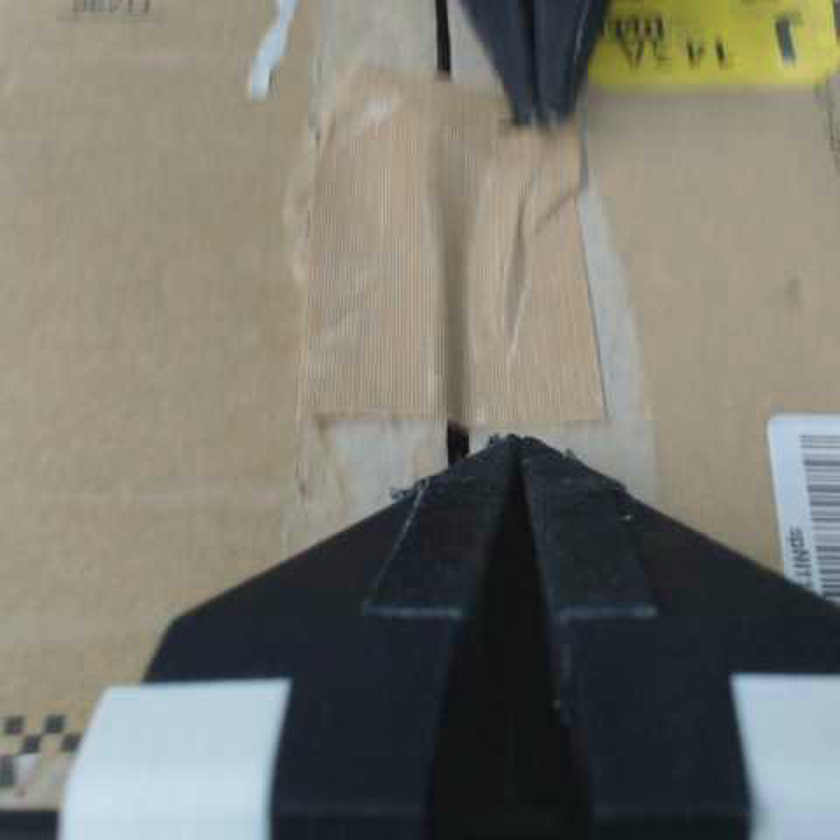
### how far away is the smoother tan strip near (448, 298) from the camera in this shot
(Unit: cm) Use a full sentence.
The range from the camera to the smoother tan strip near (448, 298) is 19.2 cm.

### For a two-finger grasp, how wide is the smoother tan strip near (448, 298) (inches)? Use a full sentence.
The smoother tan strip near (448, 298) has a width of 1.9 in.

